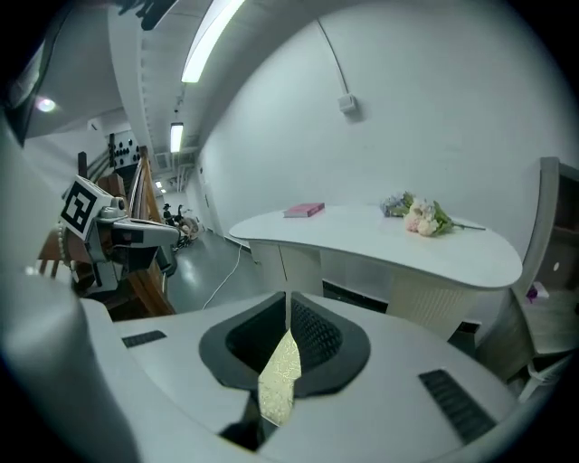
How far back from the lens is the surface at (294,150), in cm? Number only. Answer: 93.8
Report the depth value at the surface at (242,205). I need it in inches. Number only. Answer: 71.2
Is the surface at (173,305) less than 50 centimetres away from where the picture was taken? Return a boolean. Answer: False
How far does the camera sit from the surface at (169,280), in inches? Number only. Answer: 67.9
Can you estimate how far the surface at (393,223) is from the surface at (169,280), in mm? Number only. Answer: 2825
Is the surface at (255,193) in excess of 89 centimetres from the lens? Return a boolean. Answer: True
